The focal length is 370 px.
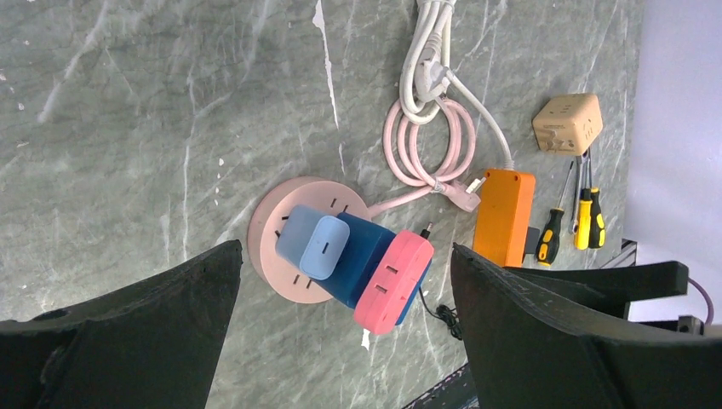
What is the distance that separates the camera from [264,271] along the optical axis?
0.900 feet

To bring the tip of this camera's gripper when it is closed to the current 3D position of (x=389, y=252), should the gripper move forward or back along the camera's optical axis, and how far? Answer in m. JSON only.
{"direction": "forward", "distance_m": 0.086}

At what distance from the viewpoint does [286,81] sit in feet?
0.929

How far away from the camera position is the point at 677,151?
64.7cm

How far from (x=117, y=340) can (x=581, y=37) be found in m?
0.614

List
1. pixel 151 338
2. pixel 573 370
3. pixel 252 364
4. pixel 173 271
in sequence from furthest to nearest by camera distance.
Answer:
1. pixel 252 364
2. pixel 173 271
3. pixel 151 338
4. pixel 573 370

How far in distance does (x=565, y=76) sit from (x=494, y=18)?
0.167m

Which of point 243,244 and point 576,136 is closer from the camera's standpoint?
point 243,244

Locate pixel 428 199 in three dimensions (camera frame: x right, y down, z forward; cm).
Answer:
(7.3, -0.7, 39.2)

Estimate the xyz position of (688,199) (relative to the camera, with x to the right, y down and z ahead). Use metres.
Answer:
(0.590, -0.013, 0.653)

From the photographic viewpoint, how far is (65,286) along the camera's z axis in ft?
0.749

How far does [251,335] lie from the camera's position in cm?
30.6

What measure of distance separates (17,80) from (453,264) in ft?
0.817

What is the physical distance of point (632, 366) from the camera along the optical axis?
50 mm

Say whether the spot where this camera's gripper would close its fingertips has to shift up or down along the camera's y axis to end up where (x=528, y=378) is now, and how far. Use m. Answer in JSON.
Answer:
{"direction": "down", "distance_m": 0.020}

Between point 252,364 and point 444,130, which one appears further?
point 444,130

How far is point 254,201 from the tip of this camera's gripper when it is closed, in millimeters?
158

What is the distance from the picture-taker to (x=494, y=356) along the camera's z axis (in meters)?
0.099

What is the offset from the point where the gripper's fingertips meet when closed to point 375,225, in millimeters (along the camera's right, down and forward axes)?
(17, -4, 110)

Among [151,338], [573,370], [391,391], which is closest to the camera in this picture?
[573,370]

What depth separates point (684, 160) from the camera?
2.106 ft

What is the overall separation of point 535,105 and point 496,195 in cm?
14.2

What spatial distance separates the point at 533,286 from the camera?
0.321 feet

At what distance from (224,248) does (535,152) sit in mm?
461

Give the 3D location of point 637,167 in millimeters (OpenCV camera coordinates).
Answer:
(537, -76, 705)

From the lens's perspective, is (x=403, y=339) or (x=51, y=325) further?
(x=403, y=339)

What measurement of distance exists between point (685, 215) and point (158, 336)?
0.862 metres
